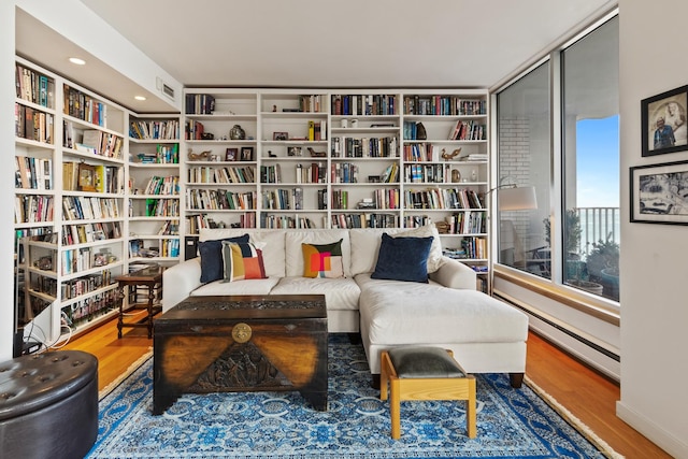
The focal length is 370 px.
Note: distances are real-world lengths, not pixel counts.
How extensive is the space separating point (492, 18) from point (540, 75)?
44.9 inches

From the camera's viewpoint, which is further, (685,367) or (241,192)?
(241,192)

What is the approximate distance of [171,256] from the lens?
14.3 feet

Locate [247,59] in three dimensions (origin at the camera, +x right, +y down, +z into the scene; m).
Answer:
(-0.94, -1.66, 3.60)

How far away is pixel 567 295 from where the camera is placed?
121 inches

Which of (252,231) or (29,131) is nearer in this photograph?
(29,131)

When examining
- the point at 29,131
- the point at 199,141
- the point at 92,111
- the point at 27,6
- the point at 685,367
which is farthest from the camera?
the point at 199,141

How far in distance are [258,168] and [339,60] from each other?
1.53 metres

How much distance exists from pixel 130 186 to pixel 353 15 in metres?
3.18

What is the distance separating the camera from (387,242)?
3447 mm

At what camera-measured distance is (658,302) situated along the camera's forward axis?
176cm

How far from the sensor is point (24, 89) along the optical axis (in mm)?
2771

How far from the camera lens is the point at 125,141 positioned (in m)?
4.09

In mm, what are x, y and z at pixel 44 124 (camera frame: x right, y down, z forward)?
(-2421, -852, 2973)

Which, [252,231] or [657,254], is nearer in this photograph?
[657,254]

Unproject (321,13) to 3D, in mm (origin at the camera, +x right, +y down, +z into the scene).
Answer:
(-166, -1626, 2766)

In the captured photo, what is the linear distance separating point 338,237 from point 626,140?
7.96ft

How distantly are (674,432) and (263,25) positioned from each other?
3.56m

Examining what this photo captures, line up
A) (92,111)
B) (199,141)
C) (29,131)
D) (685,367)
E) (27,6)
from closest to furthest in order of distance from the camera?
(685,367) → (27,6) → (29,131) → (92,111) → (199,141)

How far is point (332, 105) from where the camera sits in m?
4.41

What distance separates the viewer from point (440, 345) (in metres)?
2.23

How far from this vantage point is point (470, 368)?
2252 millimetres

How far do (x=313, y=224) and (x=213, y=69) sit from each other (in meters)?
2.03
